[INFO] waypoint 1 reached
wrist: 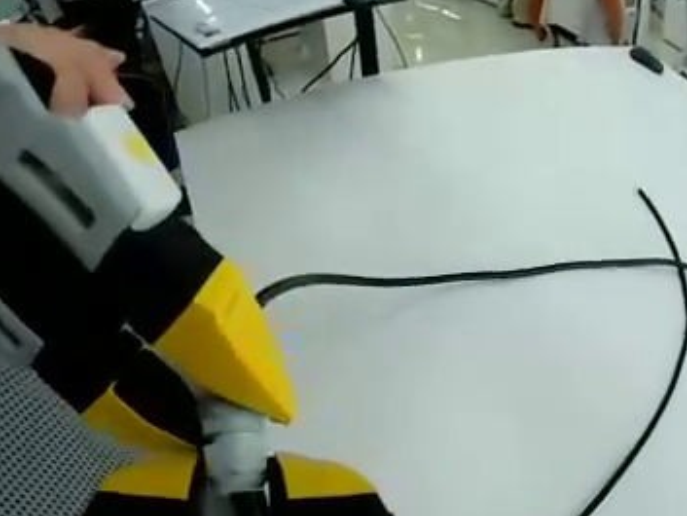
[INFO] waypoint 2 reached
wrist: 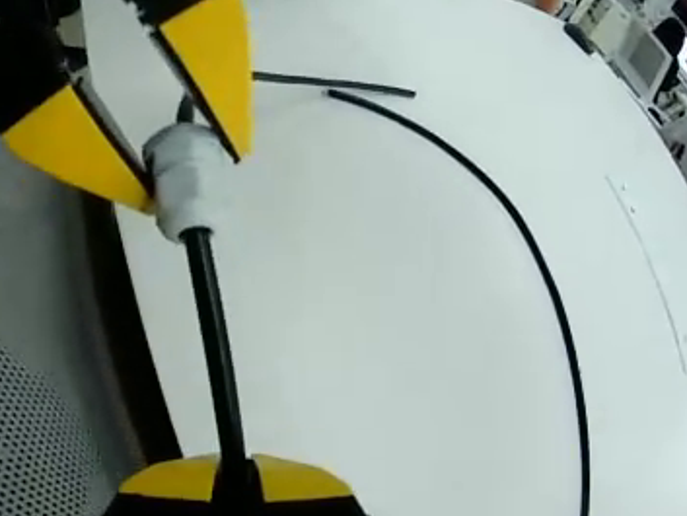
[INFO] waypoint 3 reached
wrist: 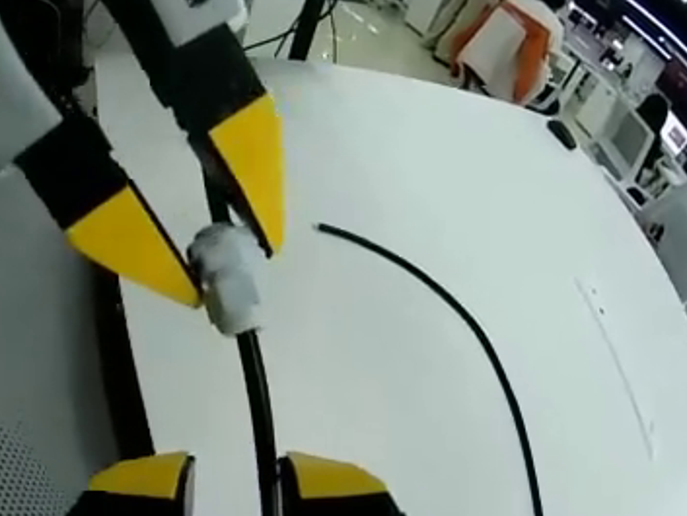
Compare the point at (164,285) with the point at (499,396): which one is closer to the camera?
The point at (164,285).

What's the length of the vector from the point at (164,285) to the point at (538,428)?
37.5 centimeters.

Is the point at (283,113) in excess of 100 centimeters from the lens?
No.

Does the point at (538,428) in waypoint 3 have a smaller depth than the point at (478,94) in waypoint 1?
Yes.

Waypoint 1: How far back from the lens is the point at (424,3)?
368.8 centimeters.

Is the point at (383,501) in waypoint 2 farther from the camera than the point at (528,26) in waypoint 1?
No.

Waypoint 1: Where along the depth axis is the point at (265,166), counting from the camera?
45.4 centimeters.

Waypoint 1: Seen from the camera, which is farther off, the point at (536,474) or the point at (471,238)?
The point at (471,238).

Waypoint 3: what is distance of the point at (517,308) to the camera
43.0 centimeters.

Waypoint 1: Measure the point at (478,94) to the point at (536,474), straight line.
50.3 centimeters.

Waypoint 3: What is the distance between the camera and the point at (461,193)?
52.4 centimeters.

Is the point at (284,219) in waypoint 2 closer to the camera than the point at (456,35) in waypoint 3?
Yes.

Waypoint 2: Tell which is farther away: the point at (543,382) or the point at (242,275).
The point at (543,382).

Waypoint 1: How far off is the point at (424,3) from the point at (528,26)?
116.2 centimeters.

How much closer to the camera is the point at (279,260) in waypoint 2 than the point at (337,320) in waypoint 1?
8.3 centimeters.

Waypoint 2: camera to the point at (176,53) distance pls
7.9 centimeters.

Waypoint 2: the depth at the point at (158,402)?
18.3 centimeters.

